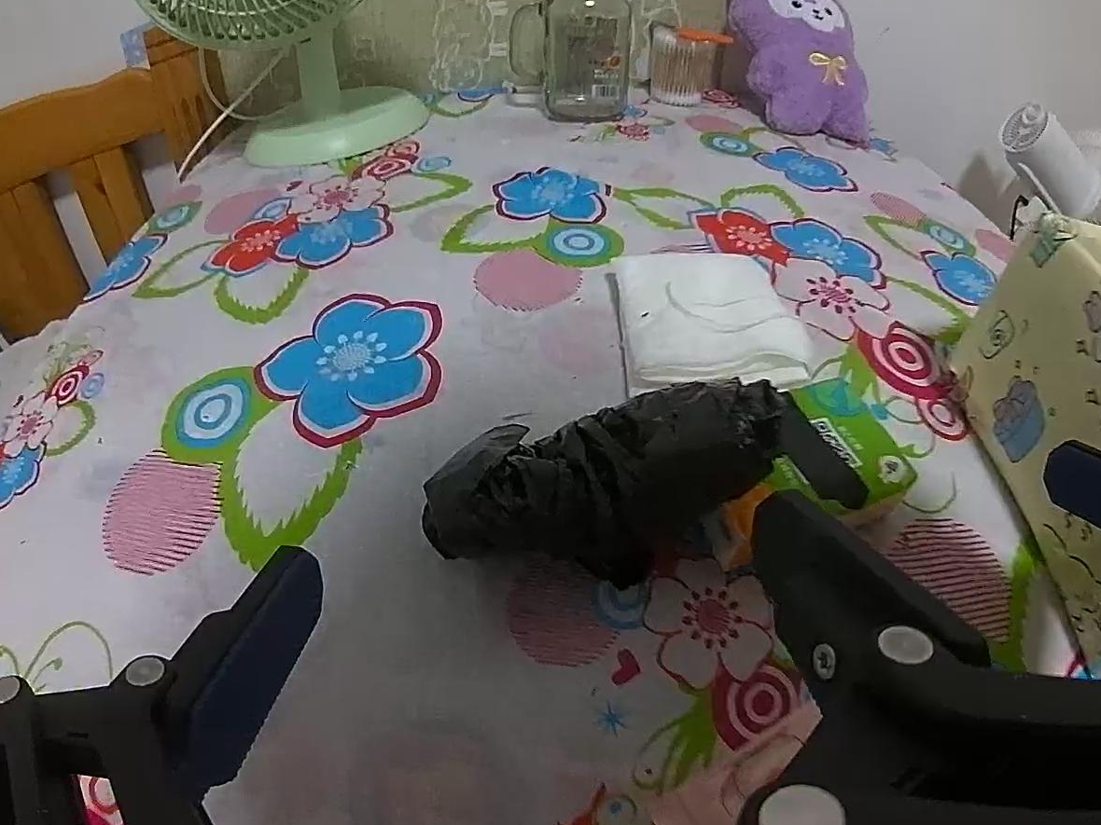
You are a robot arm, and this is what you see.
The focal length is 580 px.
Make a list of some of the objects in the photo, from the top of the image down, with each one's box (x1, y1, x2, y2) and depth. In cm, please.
1. cotton swab container: [650, 23, 733, 106], 47.7 cm
2. white folded cloth: [613, 254, 813, 393], 22.1 cm
3. black plastic bag: [423, 380, 801, 588], 15.2 cm

